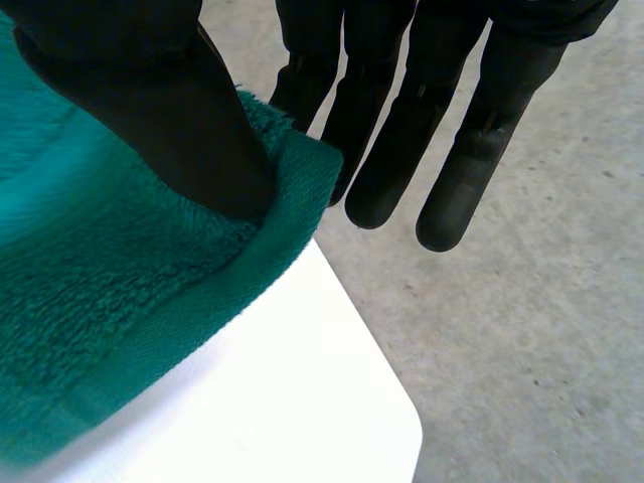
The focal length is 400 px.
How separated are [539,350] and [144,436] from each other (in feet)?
1.915

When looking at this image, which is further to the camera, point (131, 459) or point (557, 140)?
point (557, 140)

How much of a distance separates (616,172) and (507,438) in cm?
46.1

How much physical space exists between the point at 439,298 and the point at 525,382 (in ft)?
0.631

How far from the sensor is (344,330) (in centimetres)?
66.4

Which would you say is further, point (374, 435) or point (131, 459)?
point (374, 435)

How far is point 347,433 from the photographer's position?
523 mm

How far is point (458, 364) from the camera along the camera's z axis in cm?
68.5

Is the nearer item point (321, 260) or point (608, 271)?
point (608, 271)

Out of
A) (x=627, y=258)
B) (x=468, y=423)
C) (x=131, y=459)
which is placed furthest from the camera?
(x=468, y=423)

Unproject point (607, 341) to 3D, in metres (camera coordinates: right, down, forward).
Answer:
(0.433, 0.155, 0.589)

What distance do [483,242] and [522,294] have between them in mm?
102

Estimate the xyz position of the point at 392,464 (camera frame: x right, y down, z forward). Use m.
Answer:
(0.108, 0.328, 0.570)

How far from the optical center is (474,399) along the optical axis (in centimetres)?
68.4

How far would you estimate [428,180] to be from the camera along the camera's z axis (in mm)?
652

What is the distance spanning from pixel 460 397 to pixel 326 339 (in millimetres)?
285

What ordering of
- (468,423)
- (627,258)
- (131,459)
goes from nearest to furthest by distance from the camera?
1. (131,459)
2. (627,258)
3. (468,423)

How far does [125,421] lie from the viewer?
311 mm

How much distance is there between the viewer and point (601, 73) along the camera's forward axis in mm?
535

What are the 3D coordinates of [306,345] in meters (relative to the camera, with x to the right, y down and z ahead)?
(-0.017, 0.149, 0.551)

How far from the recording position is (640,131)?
52.9 centimetres

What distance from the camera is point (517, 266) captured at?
2.033 feet

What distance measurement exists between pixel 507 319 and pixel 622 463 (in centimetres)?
27.3
